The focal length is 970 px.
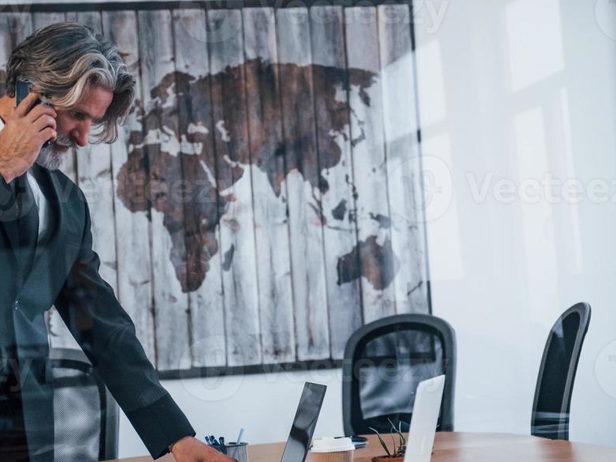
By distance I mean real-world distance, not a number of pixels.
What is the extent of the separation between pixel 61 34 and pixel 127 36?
88cm

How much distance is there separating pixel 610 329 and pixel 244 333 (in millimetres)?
1298

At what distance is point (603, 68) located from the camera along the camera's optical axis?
3475 mm

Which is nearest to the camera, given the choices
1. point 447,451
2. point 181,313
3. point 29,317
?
point 29,317

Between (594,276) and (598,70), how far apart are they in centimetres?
73

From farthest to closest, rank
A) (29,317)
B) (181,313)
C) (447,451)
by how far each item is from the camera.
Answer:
(181,313) → (447,451) → (29,317)

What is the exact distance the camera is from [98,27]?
2.94 metres

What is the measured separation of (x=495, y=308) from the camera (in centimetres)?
329

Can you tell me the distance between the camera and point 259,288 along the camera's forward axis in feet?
10.1

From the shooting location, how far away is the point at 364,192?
10.4ft

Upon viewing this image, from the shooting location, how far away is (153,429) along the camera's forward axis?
7.17 feet

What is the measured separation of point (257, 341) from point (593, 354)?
4.01 ft

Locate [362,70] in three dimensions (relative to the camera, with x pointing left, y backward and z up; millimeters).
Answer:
(-179, -3184, 526)

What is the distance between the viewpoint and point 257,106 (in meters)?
3.16

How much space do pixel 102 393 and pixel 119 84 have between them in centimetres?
129

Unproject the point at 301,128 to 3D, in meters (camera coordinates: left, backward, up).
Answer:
(0.02, -3.16, 0.33)

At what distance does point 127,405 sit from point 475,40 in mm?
1713

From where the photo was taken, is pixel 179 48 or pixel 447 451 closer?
pixel 447 451

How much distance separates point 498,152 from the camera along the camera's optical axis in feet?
11.0

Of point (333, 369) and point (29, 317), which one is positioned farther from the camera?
point (333, 369)

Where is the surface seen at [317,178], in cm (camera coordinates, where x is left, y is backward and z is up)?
(-3, -314, 17)

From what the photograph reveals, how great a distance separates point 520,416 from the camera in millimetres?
3231

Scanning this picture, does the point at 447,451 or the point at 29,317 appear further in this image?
the point at 447,451
